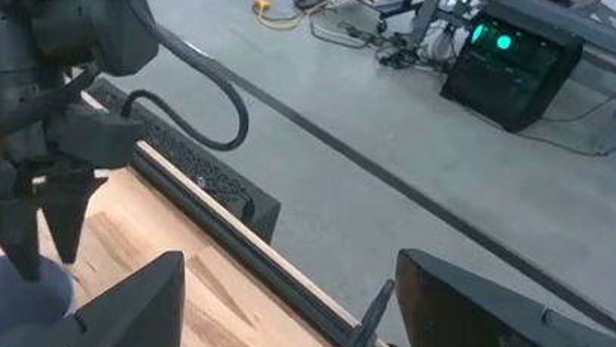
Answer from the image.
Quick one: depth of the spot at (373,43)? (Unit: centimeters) 303.8 centimeters.
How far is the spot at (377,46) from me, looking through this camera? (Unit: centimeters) 303.4 centimeters.
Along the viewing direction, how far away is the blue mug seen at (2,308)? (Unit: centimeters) 37.2 centimeters.
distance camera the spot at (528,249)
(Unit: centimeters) 198.9 centimeters.
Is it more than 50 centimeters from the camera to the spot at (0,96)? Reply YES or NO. NO.
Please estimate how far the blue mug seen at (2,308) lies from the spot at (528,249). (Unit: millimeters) 1956 millimeters.
